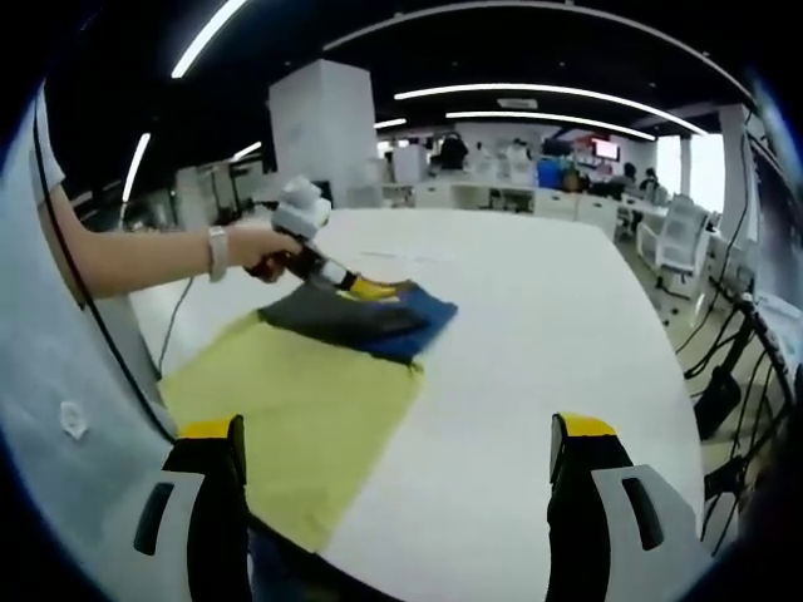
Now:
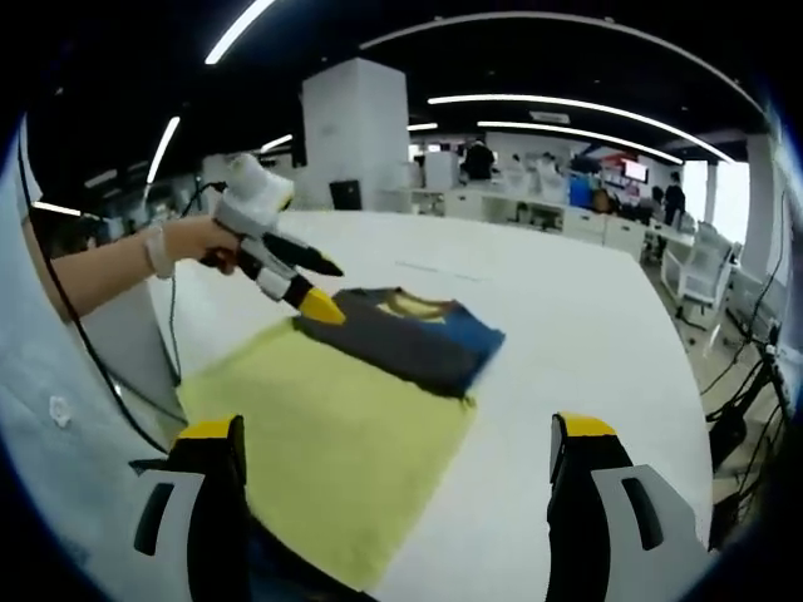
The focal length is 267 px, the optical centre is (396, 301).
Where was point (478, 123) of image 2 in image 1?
[447, 115]
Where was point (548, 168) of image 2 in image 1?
[519, 154]
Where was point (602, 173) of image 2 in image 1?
[575, 155]
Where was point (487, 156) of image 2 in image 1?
[461, 147]
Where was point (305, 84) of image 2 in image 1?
[271, 90]
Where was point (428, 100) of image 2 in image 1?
[395, 96]
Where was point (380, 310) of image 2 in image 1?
[338, 295]
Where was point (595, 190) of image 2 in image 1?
[564, 170]
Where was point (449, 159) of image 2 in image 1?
[416, 153]
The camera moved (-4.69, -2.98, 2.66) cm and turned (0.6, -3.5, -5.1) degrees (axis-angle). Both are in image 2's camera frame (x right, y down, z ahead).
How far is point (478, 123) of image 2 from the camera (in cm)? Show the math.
In image 1: (447, 115)
Lens distortion: too large to triangulate
Depth by eye ≈ 512.1 cm
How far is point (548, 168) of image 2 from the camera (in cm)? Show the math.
In image 1: (519, 154)
Lens distortion: too large to triangulate
Depth by eye ≈ 457.6 cm
